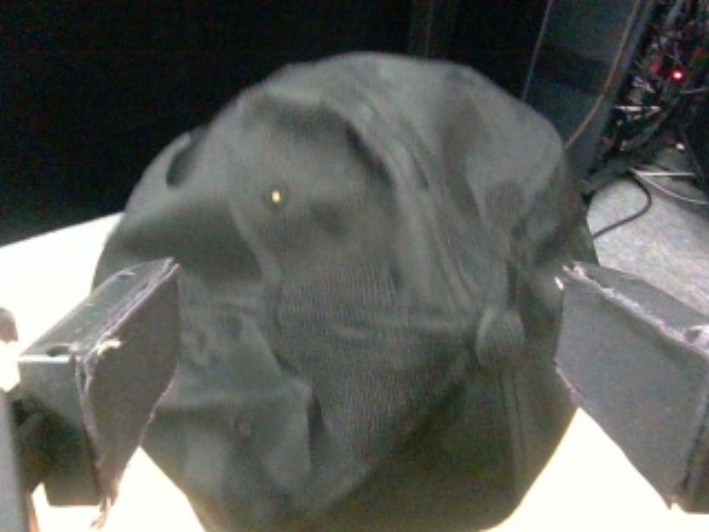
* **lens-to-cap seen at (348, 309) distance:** 13 centimetres
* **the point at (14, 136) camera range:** 92 centimetres
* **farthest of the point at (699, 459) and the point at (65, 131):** the point at (65, 131)
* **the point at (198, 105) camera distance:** 112 centimetres
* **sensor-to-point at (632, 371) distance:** 8 centimetres
